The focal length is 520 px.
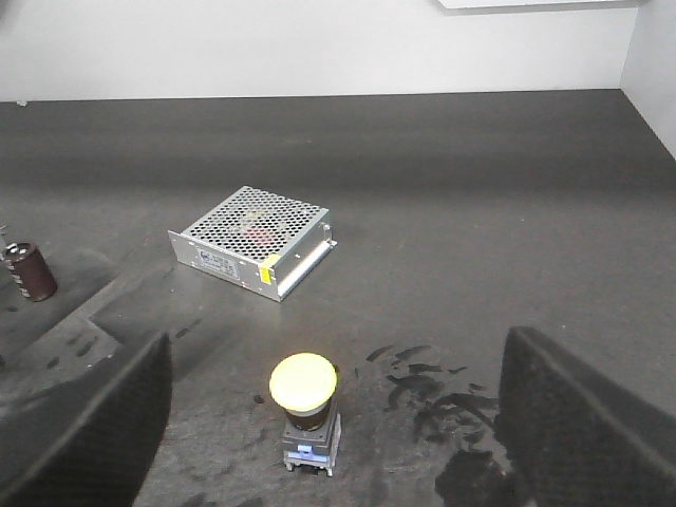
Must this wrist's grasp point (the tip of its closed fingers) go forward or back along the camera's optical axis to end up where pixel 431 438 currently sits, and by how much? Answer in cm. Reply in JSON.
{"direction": "forward", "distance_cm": 22.9}

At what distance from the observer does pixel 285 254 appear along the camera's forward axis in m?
0.461

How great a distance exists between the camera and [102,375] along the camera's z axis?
0.094 m

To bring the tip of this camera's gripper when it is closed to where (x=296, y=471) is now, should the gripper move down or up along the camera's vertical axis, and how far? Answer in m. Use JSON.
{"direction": "down", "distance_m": 0.121}

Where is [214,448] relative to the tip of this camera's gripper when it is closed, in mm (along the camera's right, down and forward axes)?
(-82, 113, 237)

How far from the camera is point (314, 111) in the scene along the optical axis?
796 mm

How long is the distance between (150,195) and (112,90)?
0.361 metres

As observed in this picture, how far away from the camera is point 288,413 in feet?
0.996

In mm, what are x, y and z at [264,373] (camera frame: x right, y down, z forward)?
(-56, 104, 404)

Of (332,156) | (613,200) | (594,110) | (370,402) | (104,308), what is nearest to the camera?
(370,402)

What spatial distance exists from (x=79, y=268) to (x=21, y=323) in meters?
0.077

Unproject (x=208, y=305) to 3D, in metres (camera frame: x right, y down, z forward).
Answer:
(-0.115, 0.061, 0.470)

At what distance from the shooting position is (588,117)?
2.316 ft

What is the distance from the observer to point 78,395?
8.7cm

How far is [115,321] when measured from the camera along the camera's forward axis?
463 mm

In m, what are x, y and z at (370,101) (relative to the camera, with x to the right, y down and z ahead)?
(0.051, -0.210, 0.808)

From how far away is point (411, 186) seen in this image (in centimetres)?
60.4

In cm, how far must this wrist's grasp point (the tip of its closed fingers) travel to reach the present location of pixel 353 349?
30.1

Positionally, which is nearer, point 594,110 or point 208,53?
point 594,110

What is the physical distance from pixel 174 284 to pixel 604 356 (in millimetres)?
369

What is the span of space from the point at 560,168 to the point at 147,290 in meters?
0.469

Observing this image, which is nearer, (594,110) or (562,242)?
(562,242)

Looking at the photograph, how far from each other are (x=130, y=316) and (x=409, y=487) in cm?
28.0

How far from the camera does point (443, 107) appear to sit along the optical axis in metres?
0.771

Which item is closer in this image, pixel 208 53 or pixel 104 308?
pixel 104 308

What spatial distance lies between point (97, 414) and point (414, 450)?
0.965ft

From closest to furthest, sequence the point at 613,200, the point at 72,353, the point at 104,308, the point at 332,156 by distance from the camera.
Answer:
the point at 72,353 < the point at 104,308 < the point at 613,200 < the point at 332,156
